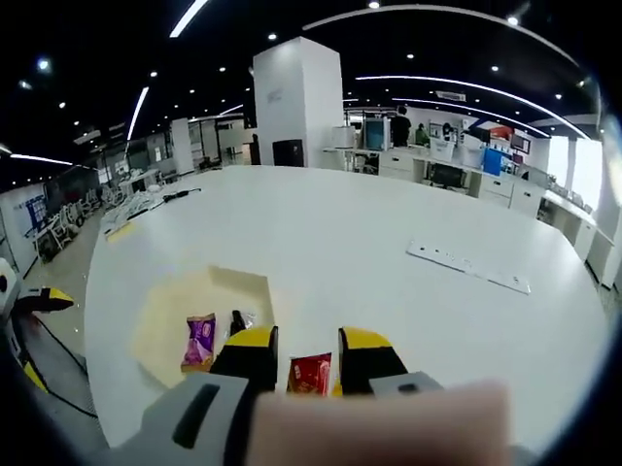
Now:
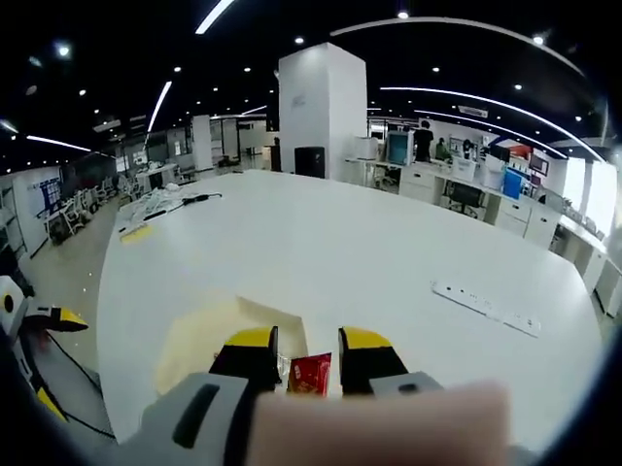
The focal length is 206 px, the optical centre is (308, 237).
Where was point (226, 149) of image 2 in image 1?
[207, 151]
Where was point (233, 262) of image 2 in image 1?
[210, 243]
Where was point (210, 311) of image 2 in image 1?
[185, 282]
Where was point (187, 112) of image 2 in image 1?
[165, 116]
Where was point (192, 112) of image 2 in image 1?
[171, 116]
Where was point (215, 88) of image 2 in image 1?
[191, 90]
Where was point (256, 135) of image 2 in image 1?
[235, 134]
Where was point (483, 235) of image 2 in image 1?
[461, 205]
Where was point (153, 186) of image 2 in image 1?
[135, 191]
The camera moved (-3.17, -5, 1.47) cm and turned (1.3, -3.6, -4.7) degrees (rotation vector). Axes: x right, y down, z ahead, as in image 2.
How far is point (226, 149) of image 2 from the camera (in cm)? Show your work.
Match in image 1: (207, 151)
Lens distortion: too large to triangulate
Depth by eye ≈ 554.5 cm
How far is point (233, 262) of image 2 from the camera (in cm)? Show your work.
Match in image 1: (210, 243)
Lens distortion: too large to triangulate
Depth by eye ≈ 43.4 cm
